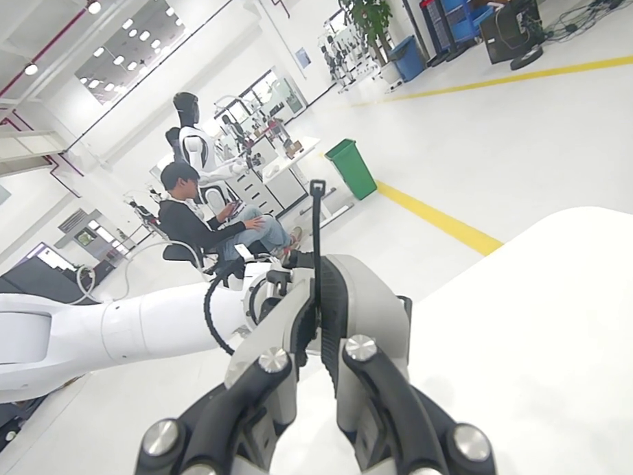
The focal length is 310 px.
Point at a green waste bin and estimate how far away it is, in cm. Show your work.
Position in the image: (342, 156)
Endpoints: (337, 144), (371, 192)
Span in the image = √((371 − 337)² + (192 − 144)²) = 59 px
Actual span ≈ 48.2 cm
Distance from the camera = focal length × actual span ÷ span in the image = 310 × 48.2 ÷ 59 = 253.3 cm
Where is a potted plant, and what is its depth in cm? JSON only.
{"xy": [361, 0], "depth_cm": 414.4}
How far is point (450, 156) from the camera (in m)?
2.295
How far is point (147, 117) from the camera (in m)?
5.691
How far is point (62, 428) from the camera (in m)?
2.919
